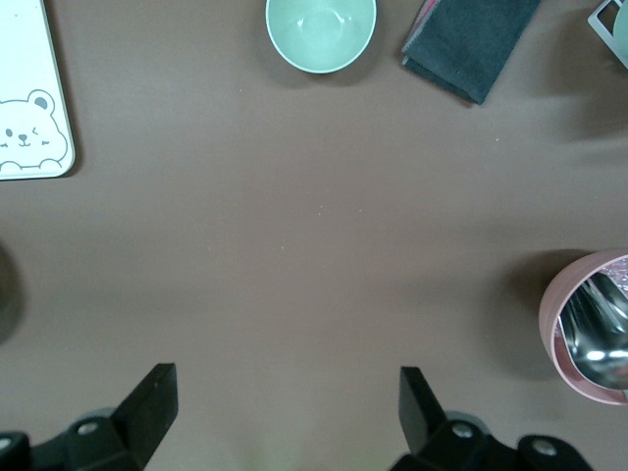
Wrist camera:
Checking: how far is the point at (x=455, y=259) from my camera right now?
A. 51.5cm B. 25.7cm
A.
Give the depth of the point at (x=367, y=389) relative to the camera.
A. 99.2cm B. 56.8cm
B.
Which of the point at (x=88, y=422) and the point at (x=73, y=204) is at the greater distance from the camera?
A. the point at (x=73, y=204) B. the point at (x=88, y=422)
A.
